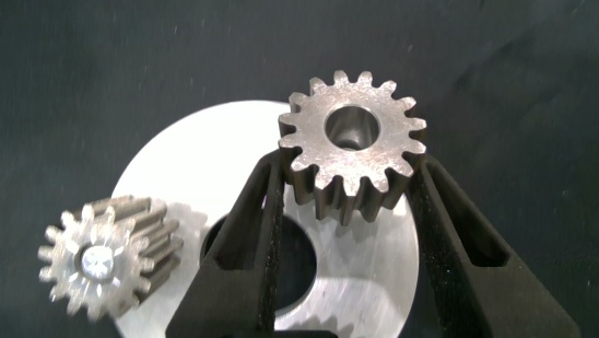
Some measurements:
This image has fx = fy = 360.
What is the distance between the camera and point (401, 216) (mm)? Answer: It's 145 millimetres away.
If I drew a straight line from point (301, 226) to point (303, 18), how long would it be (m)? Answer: I get 0.088 metres.
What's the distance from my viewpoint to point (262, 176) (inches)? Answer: 4.0 inches, roughly.
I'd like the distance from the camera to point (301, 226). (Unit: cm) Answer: About 14.9 centimetres.
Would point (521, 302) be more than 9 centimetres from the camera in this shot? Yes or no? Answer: no
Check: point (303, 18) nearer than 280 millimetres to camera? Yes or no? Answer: yes
